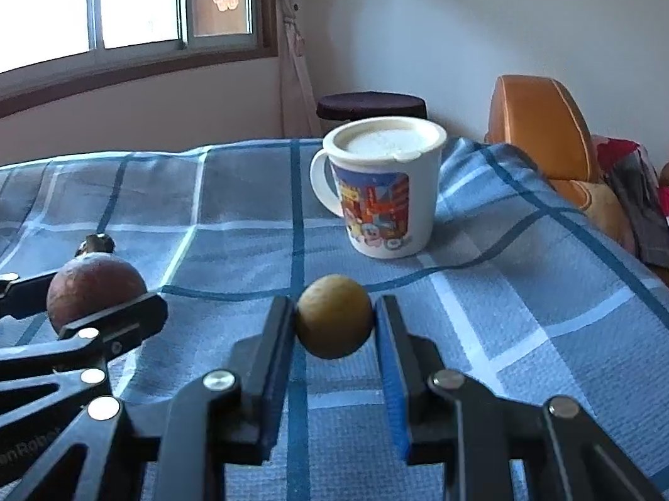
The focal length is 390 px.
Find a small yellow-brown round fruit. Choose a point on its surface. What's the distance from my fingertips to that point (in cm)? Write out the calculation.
Where the fingertips would meet: at (333, 315), depth ≈ 12.9 cm
Small yellow-brown round fruit: at (334, 316), depth ≈ 11.3 cm
Forward = object depth - fingertip depth = 11.3 - 12.9 = -1.6 cm
Right of the fingertips ≈ 0.0 cm
Down from the fingertips ≈ -0.5 cm
Distance = √(forward² + right² + down²) = √((-1.6)² + 0.0² + (-0.5)²) = 1.7 cm
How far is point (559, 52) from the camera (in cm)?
183.2
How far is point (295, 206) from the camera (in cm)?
38.0
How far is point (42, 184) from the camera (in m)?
0.393
